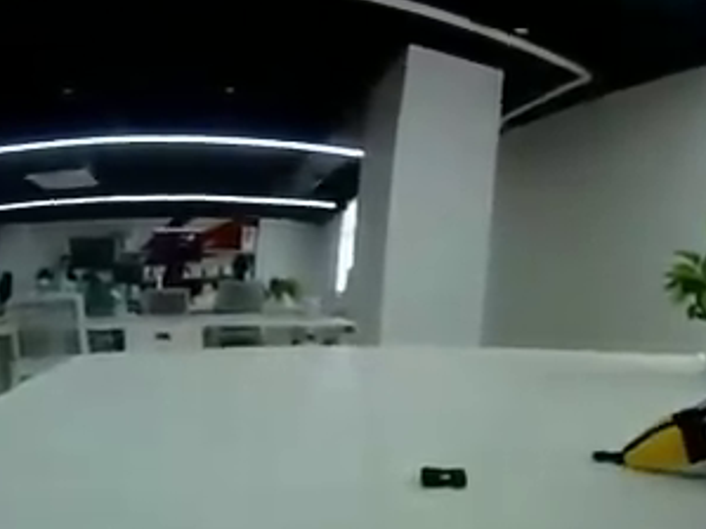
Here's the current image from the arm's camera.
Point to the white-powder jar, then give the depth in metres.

white-powder jar not found

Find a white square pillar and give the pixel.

(x=423, y=192)

